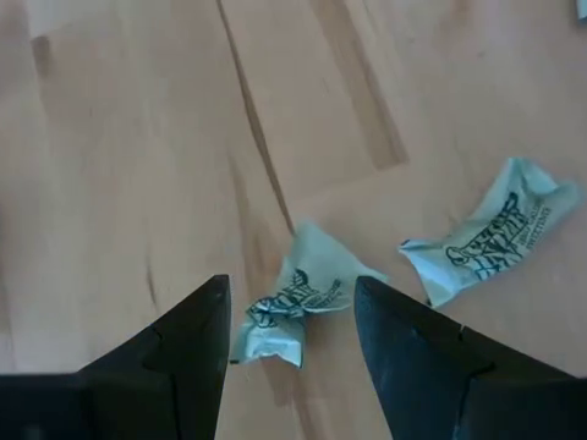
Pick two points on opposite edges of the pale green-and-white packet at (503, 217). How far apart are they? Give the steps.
Physical size ≈ 4.6 cm
Edge pixels: (423, 282), (553, 179)
Size in the image = sqrt((553 - 423)^2 + (282 - 179)^2) = 166 px
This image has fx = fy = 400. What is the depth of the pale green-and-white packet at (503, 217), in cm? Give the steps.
Depth = focal length * physical size / size in the image = 400 * 4.6 / 166 = 11.1 cm
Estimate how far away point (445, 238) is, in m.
0.12
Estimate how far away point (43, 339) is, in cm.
14.9
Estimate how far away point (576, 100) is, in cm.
12.2
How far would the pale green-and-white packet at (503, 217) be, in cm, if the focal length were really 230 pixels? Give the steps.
Depth = focal length * physical size / size in the image = 230 * 4.6 / 166 = 6.4 cm
